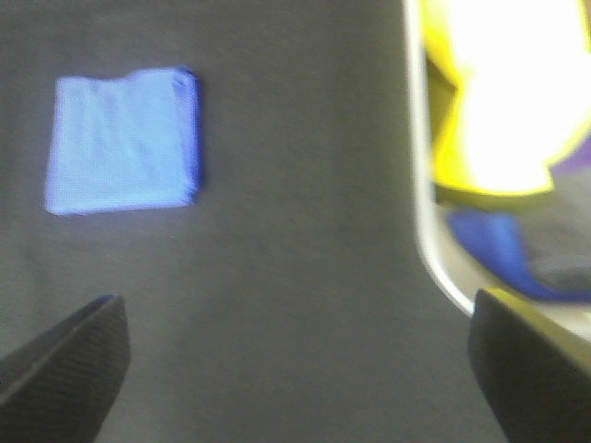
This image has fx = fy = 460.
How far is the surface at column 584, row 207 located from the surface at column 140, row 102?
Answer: 45.6 cm
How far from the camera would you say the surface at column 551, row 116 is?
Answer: 40.1 cm
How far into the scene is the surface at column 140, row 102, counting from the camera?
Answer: 52.0 cm
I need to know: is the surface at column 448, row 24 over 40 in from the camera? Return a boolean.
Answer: false
